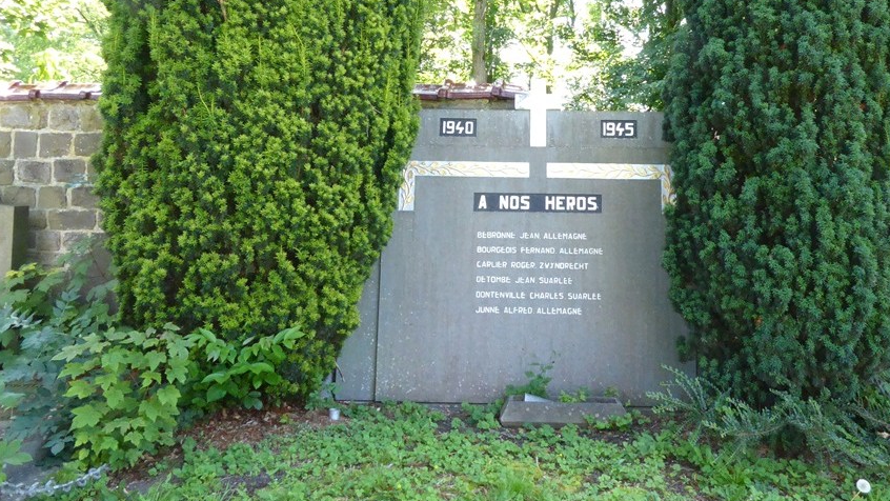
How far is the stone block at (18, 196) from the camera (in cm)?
561.7
